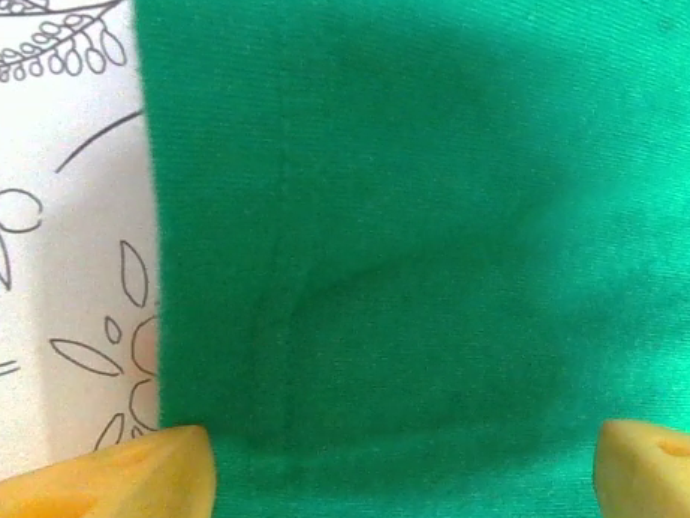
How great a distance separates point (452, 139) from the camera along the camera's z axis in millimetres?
94

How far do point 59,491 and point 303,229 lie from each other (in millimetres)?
47

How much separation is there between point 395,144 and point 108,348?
2.16 inches

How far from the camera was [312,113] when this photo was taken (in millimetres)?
89

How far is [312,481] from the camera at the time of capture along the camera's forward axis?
0.326 ft

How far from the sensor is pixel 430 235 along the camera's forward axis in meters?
0.10

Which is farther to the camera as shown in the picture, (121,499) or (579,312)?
(579,312)

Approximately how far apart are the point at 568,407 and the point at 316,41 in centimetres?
7.8

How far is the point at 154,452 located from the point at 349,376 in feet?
0.10

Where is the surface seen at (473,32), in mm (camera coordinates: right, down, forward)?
(21, -36, 91)

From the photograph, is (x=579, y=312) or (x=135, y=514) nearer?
(x=135, y=514)

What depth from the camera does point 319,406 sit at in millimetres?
97

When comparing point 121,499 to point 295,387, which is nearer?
point 121,499

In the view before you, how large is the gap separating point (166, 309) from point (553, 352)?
0.07m

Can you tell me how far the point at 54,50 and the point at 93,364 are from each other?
0.154ft

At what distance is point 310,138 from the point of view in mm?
89

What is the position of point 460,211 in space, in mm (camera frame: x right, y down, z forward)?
(19, -8, 96)

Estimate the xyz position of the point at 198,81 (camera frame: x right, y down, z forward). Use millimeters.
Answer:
(-21, -26, 86)

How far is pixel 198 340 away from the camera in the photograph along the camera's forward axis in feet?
0.31

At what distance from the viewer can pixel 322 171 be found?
0.09 meters

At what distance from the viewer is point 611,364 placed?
10.6cm
